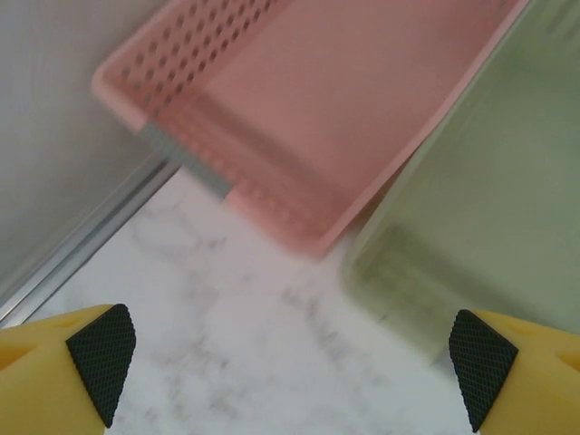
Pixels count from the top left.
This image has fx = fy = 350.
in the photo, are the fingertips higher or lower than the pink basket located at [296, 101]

Lower.

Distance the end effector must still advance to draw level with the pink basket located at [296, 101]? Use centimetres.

26.5 centimetres.

